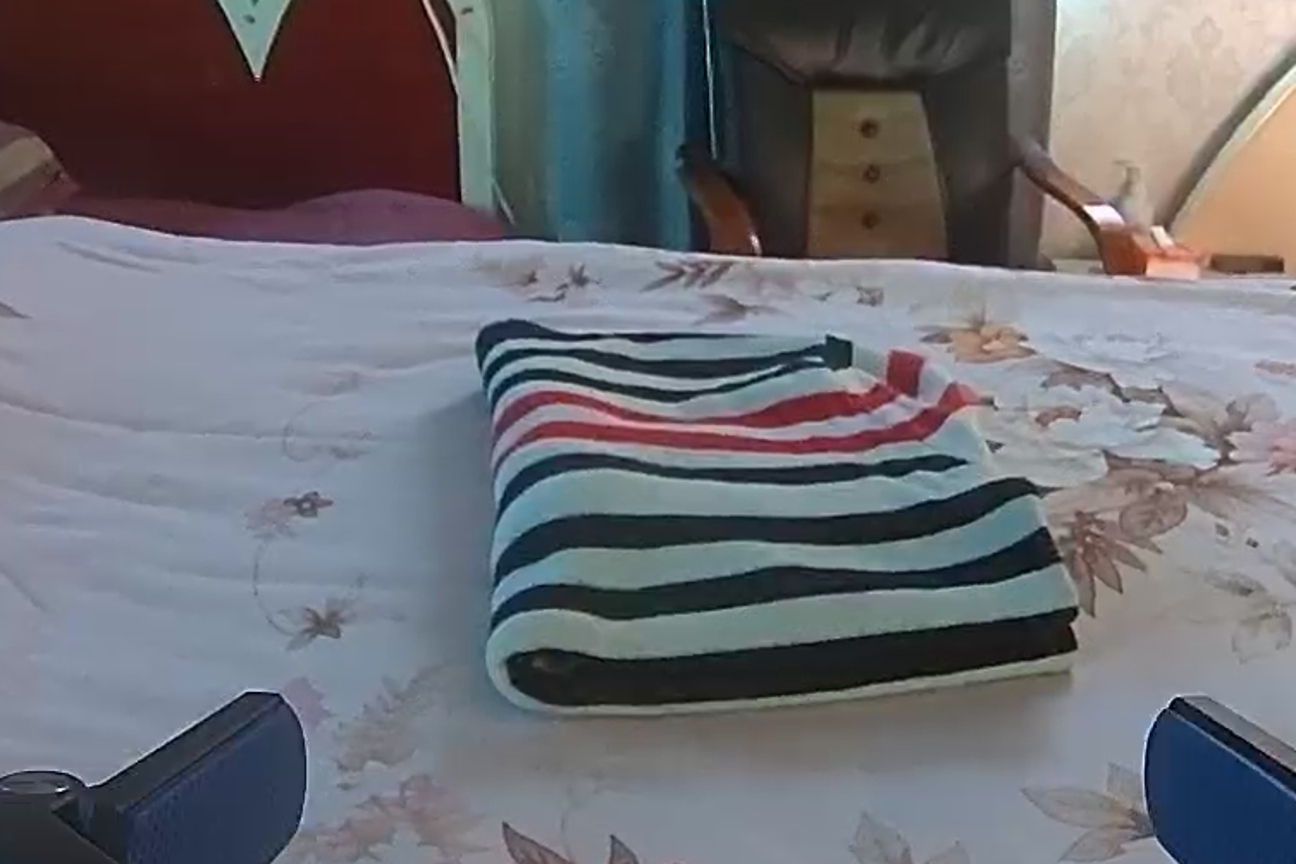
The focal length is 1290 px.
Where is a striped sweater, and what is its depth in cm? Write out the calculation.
Position in the image: (725, 515)
Endpoints: (496, 519), (1037, 498)
Size in pixels = √((1037 - 496)² + (519 - 498)²) = 541 px
Real size ≈ 21.3 cm
Depth = focal length × real size / size in pixels = 1290 × 21.3 / 541 = 50.8 cm
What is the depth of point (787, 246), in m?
1.81
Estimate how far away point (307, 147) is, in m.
2.02
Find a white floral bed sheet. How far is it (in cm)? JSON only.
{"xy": [64, 484], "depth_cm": 57.5}
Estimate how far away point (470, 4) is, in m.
1.95
